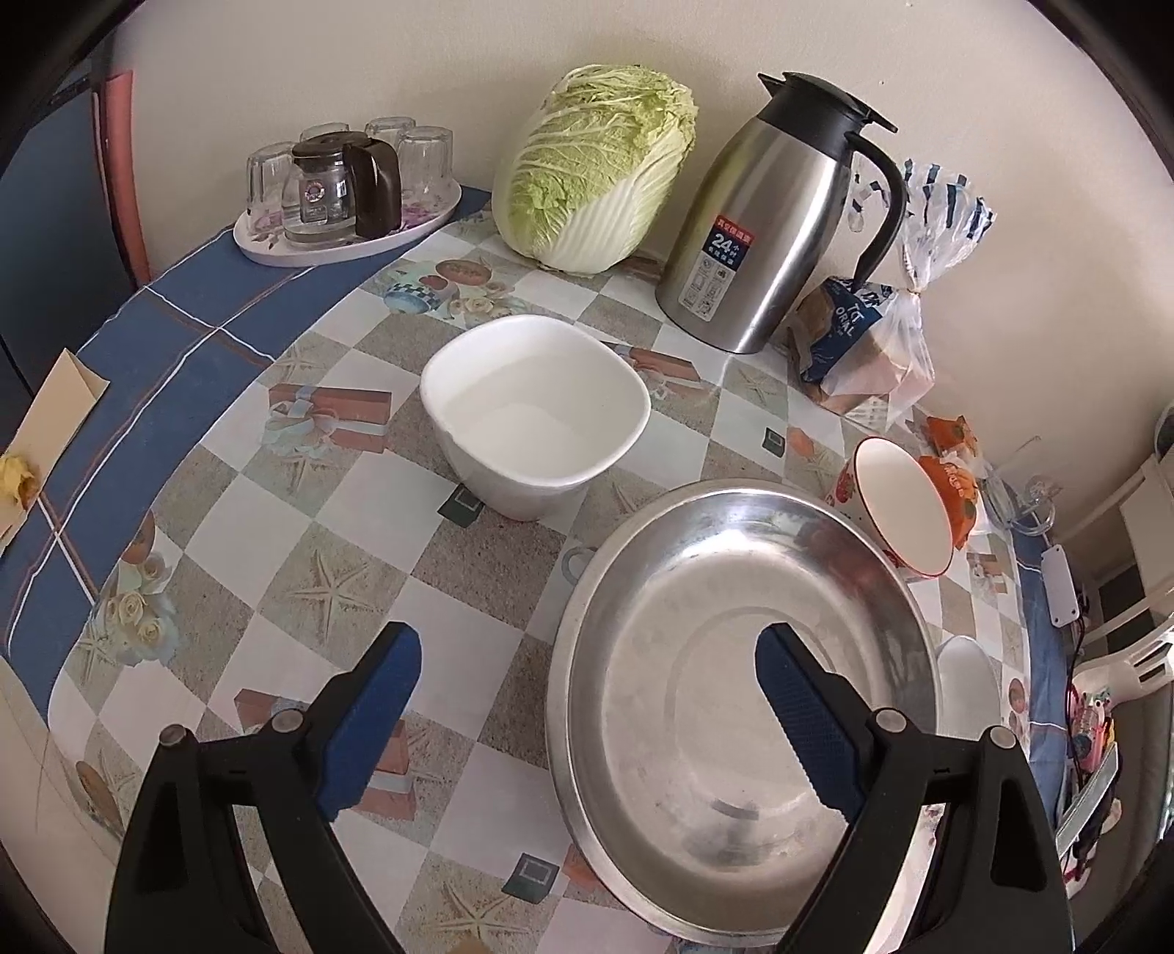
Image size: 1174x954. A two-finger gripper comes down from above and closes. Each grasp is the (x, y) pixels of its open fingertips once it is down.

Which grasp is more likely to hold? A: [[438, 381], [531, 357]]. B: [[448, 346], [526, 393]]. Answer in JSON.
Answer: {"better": "B", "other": "too_narrow"}

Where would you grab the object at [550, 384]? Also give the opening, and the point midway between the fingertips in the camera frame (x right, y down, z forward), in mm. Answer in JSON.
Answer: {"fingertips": [[564, 437], [667, 469]], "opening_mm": 61, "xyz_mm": [18, -28, 249]}

